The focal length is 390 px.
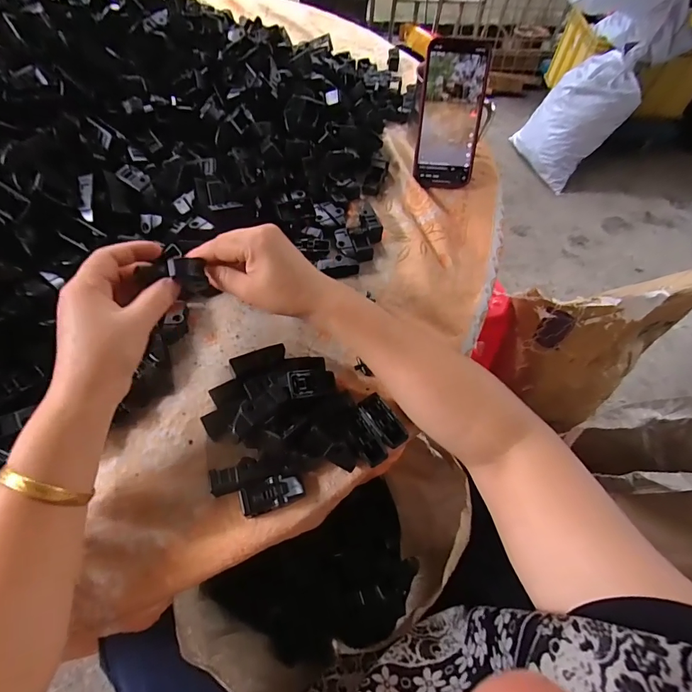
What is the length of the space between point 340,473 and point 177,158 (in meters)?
0.37

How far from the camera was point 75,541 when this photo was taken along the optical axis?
25.7 centimetres

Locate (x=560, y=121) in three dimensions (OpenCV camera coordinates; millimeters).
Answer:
(681, -715, 1251)

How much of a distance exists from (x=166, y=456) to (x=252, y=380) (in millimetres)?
97

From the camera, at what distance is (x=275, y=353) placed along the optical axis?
1.126 ft

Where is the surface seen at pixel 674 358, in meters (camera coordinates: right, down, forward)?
(0.949, 0.037, 1.139)

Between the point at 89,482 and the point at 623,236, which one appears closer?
the point at 89,482

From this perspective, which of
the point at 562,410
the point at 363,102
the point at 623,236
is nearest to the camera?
the point at 363,102

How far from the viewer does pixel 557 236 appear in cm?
133.6

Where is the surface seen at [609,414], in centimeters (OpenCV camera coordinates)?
(33.9, 8.9, 50.7)

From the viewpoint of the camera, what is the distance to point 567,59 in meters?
1.29

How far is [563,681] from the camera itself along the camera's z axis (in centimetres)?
21.3

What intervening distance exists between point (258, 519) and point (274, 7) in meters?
0.87

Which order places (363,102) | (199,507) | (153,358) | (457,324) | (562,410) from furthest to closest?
(562,410) > (363,102) > (457,324) > (153,358) > (199,507)

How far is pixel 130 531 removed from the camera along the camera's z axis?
293mm

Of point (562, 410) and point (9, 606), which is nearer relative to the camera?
point (9, 606)

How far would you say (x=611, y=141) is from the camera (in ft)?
4.03

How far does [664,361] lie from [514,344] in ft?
2.18

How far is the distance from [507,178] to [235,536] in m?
1.56

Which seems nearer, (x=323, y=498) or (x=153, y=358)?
(x=323, y=498)

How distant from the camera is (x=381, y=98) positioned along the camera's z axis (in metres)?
0.57

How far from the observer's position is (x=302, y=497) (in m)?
0.32

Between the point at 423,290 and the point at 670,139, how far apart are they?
1292 millimetres
